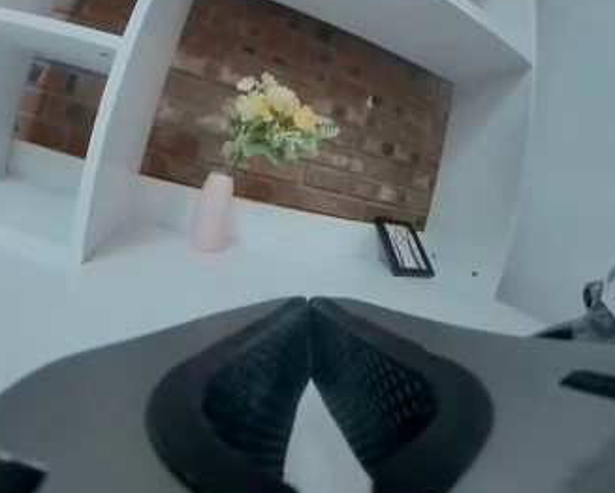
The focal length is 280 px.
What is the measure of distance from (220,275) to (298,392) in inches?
11.65

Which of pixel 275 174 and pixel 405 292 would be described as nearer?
pixel 405 292

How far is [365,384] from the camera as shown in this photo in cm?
9.1

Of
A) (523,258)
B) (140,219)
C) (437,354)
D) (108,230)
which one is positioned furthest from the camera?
(523,258)

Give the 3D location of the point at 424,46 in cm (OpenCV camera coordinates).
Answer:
(26.4, -41.8, 48.3)

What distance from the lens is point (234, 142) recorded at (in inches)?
15.76

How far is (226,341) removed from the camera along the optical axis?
8.4 cm

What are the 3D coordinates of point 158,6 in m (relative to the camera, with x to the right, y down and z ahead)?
(-0.186, -0.274, 0.233)

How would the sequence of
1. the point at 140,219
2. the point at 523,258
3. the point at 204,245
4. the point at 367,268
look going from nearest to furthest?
1. the point at 204,245
2. the point at 140,219
3. the point at 367,268
4. the point at 523,258

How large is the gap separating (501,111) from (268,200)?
57.8cm

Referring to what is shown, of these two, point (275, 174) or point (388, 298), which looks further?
point (275, 174)

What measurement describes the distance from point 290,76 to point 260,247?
390 millimetres

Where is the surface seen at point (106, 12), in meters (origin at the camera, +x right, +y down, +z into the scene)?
(-0.436, -0.452, 0.377)

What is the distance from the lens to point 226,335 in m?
0.088

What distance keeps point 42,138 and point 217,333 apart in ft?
2.188

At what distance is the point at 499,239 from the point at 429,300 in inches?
8.21

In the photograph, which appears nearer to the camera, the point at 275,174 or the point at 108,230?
the point at 108,230

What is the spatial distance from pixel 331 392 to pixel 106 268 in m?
0.302

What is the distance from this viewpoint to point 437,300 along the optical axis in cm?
51.1

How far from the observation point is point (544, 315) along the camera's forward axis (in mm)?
725

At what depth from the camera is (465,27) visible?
372mm

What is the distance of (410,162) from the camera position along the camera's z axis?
0.759m

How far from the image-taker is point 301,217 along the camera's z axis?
59.6 centimetres
